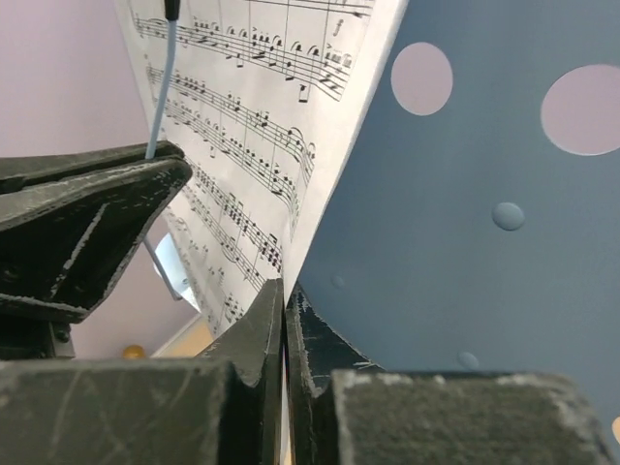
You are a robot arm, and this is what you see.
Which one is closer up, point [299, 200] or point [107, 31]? point [299, 200]
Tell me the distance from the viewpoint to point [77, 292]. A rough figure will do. Depth: 18 cm.
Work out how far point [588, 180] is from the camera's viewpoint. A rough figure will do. It's about 10 cm away.
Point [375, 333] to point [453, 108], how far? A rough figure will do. Just about 10 cm.
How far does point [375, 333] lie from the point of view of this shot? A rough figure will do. Roughly 19 cm from the viewpoint.
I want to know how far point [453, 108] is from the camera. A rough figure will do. I'd estimate 13 cm.
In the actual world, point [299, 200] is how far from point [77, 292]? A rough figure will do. They're about 12 cm apart.
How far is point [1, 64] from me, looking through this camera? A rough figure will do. About 50 cm.
